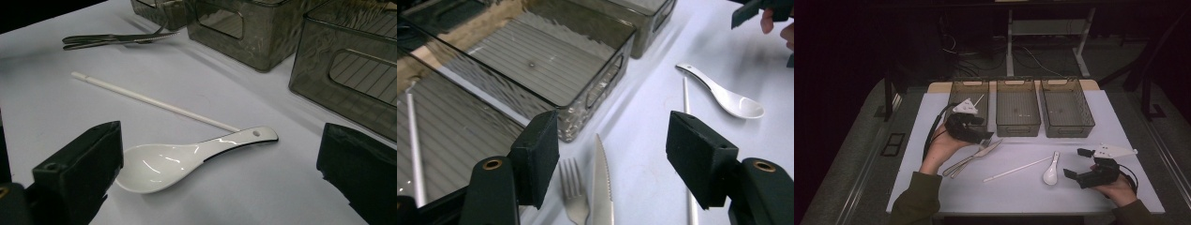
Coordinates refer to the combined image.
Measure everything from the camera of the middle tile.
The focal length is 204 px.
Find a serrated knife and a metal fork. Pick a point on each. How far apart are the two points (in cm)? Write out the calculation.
Serrated knife: at (601, 186), depth ≈ 20.4 cm
Metal fork: at (573, 192), depth ≈ 21.5 cm
Gap across the image ≈ 3.1 cm
Depth gap = 21.5 − 20.4 = 1.1 cm
Distance = √(gap across the image² + depth gap²) = √(3.1² + 1.1²) = 3.3 cm
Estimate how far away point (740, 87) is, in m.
0.31
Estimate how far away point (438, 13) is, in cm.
28.6
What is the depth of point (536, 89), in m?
0.29
